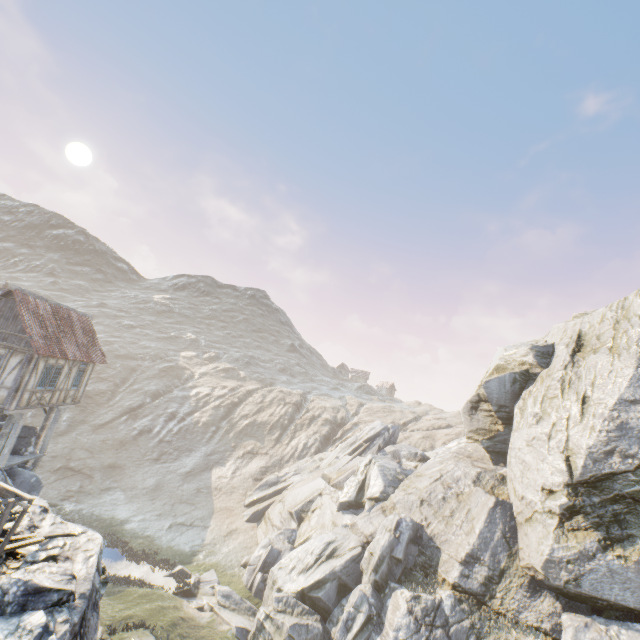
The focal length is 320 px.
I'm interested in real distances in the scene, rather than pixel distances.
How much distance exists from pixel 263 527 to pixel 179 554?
23.1ft

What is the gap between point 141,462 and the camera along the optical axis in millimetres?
35125

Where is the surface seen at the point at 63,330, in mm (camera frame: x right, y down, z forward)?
(-15831, 648, 19750)

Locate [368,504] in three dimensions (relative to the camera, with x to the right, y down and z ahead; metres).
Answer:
(3.59, 13.67, 23.70)

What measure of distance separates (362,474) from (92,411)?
35.1 meters

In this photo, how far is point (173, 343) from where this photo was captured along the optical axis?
73125mm

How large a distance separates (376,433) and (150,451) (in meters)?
26.0

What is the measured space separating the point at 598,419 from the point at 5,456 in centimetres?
2882

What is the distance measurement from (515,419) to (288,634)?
16.8m

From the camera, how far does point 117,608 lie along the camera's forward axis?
16.8 metres

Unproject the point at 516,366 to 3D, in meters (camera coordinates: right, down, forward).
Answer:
(13.75, 3.25, 22.39)

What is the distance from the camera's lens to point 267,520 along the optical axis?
28.9 metres

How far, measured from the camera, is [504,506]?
17.8 m

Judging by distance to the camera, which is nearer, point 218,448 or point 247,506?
point 247,506

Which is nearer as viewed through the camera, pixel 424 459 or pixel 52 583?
pixel 52 583

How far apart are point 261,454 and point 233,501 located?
890cm

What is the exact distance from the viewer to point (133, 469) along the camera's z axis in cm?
3388

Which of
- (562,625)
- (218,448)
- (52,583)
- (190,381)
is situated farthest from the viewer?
(190,381)

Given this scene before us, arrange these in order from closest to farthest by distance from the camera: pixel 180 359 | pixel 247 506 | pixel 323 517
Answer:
pixel 323 517 → pixel 247 506 → pixel 180 359

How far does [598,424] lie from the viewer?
13.6 meters

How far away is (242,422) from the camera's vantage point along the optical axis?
4678 centimetres

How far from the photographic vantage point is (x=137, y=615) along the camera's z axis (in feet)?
53.1
